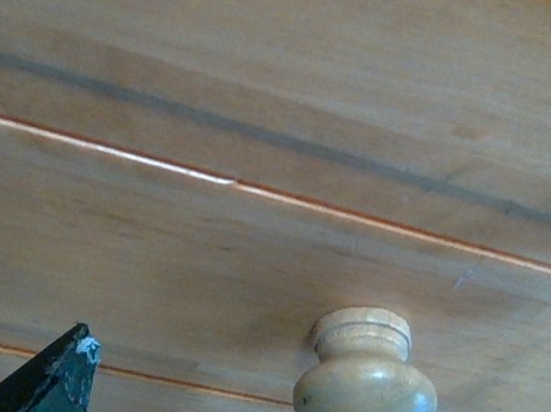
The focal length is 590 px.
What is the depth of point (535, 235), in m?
0.091
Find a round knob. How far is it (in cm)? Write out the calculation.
Location: (364, 399)
Edge pixels: (295, 405), (405, 359)
Apparent span = sqrt((405 - 295)^2 + (405 - 359)^2) = 119 px
Real span: about 2.1 cm
Distance from the camera = focal length * real span / apparent span = 590 * 2.1 / 119 = 10.4 cm
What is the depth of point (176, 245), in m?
0.098
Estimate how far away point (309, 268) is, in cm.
10.0
